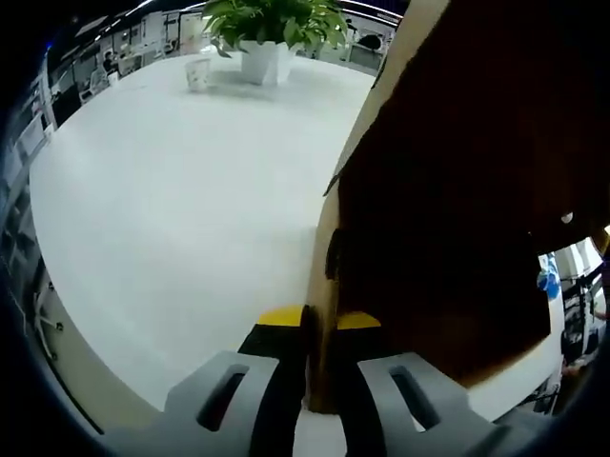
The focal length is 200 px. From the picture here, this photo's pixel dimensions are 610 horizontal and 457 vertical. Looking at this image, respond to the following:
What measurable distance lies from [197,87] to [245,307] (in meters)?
0.518

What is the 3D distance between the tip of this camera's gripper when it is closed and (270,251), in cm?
7.0

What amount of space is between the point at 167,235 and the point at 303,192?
0.158m

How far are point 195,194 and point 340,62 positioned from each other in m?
2.841

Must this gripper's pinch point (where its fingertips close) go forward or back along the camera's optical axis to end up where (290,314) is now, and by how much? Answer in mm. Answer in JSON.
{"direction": "back", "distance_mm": 26}

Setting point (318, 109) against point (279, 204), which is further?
point (318, 109)

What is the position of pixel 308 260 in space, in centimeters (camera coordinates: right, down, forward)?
(-0.5, 3.6, 18.2)

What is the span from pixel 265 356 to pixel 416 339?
0.514 feet

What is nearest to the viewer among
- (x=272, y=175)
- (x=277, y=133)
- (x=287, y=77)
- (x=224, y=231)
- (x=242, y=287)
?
(x=242, y=287)

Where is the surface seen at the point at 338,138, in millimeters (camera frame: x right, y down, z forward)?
(42, -137, 315)

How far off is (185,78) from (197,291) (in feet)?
2.320

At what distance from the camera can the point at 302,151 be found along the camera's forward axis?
27.4 centimetres

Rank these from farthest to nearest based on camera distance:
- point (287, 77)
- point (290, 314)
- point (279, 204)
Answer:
point (287, 77) → point (279, 204) → point (290, 314)

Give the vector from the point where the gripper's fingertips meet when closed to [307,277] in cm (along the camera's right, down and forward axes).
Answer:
(-0.3, -0.1, 4.8)

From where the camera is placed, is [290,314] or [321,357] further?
[290,314]

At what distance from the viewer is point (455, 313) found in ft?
0.533

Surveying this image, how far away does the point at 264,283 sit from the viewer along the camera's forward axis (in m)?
0.162

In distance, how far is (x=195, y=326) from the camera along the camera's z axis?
0.127 metres

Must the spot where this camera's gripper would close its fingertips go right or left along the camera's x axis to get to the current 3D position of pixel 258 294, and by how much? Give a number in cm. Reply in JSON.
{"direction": "left", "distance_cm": 4.3}

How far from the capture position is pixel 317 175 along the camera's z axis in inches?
9.85

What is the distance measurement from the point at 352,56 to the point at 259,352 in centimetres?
265.5

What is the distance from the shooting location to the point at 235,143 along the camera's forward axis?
0.262 metres

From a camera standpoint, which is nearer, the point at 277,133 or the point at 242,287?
the point at 242,287

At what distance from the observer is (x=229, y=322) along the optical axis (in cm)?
13.7

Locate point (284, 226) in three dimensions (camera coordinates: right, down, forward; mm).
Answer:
(-29, 5, 199)

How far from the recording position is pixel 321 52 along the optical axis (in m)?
2.174

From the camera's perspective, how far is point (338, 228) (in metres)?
0.101
